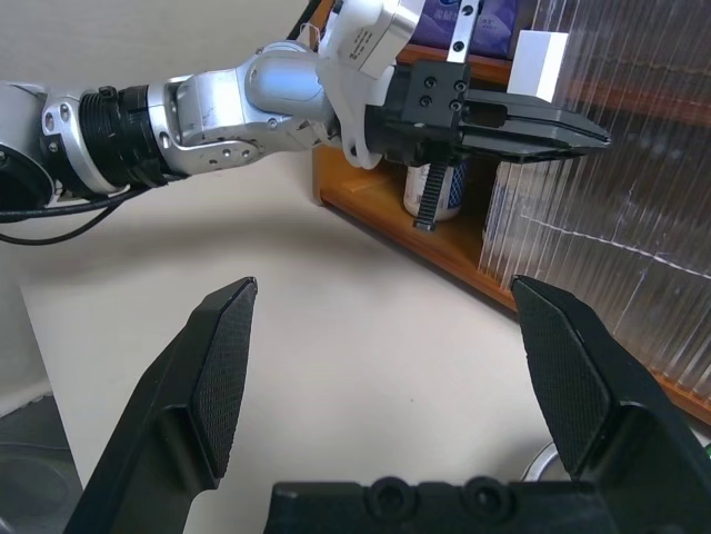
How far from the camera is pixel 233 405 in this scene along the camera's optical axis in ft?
0.285

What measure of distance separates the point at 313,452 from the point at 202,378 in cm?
19.5

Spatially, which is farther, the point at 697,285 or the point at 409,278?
the point at 409,278

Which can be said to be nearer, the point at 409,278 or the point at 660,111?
the point at 660,111

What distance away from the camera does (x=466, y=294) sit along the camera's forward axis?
14.72 inches

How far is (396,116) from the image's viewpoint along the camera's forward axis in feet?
0.724

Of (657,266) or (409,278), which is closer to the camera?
(657,266)

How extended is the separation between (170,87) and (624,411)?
0.913ft

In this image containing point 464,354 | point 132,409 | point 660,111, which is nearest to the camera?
point 132,409

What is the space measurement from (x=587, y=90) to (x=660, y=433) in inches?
9.38

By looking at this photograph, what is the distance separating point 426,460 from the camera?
0.811ft

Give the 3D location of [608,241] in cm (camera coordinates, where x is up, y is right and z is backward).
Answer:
(1.5, 16.3, -27.4)

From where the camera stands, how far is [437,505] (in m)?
0.060

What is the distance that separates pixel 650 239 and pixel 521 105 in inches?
4.59

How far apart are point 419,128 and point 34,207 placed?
0.229 meters

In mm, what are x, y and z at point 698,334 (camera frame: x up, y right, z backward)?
(-40, 208, -258)

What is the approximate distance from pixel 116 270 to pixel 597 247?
37.8 centimetres

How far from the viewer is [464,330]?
338mm

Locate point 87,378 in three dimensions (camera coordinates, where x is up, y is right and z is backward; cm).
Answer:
(-7.4, -17.3, -28.5)

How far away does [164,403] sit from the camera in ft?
0.220

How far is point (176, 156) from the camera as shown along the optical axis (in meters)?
0.265

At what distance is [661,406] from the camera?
65 millimetres

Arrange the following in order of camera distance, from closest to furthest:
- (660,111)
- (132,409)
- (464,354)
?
(132,409) < (660,111) < (464,354)
